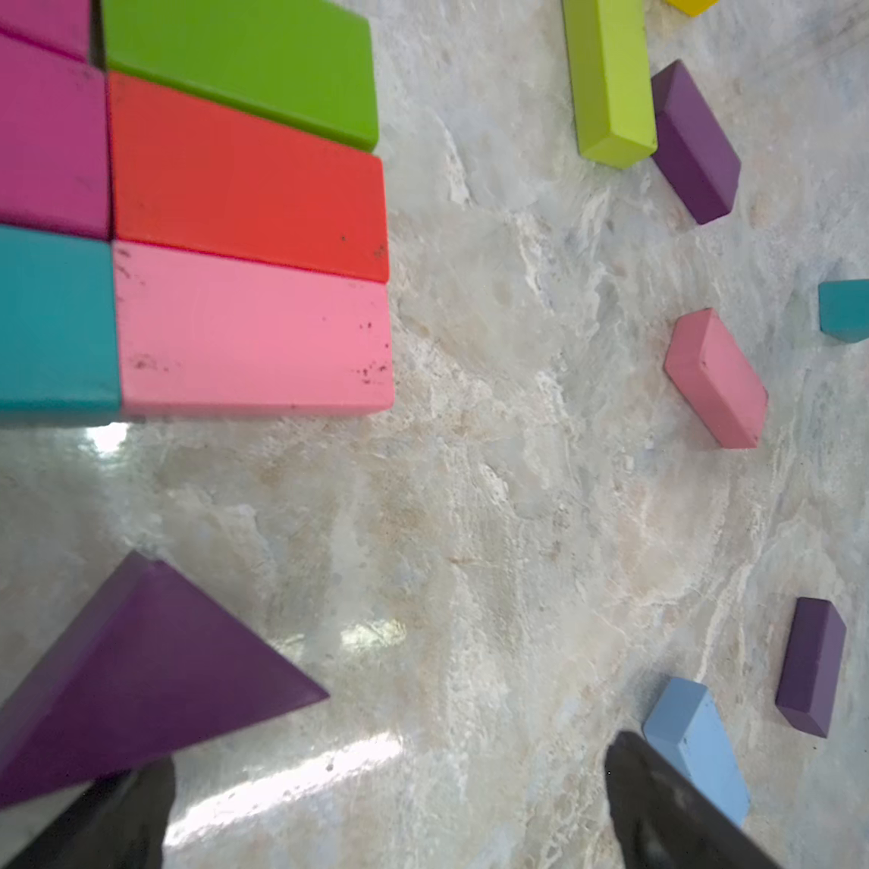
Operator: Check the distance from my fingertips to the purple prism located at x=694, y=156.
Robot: 24.5 cm
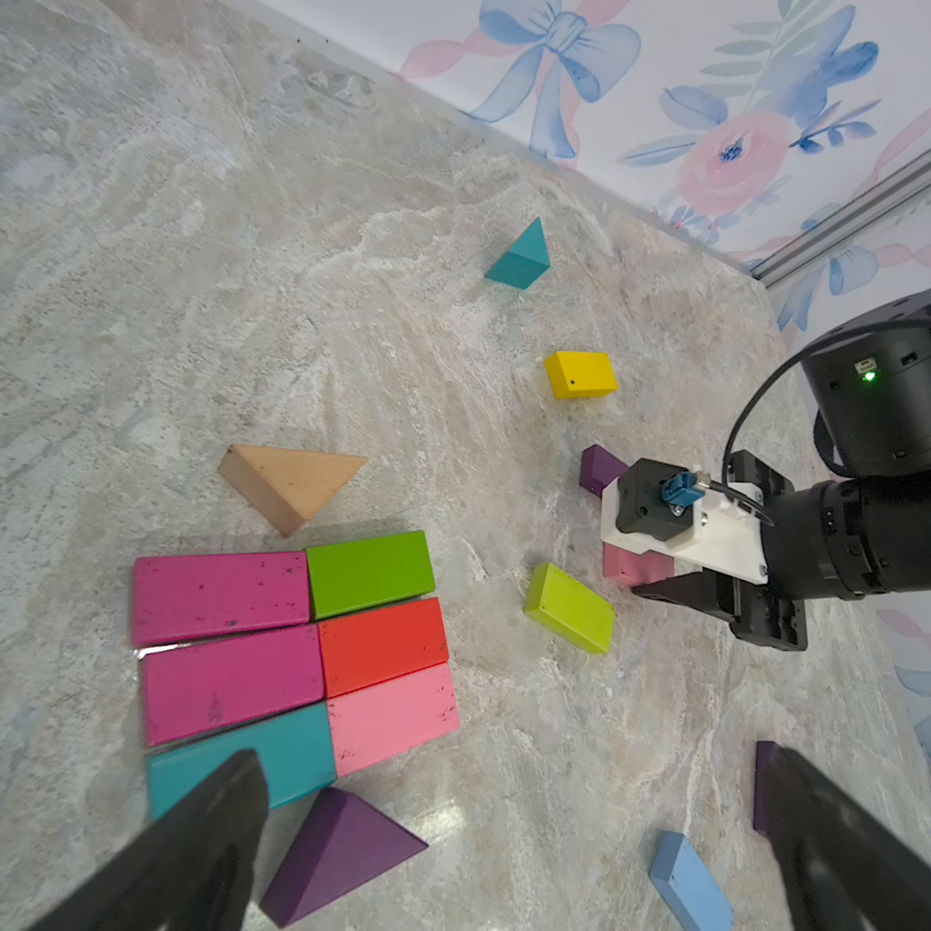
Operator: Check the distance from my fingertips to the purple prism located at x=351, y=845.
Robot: 13.7 cm
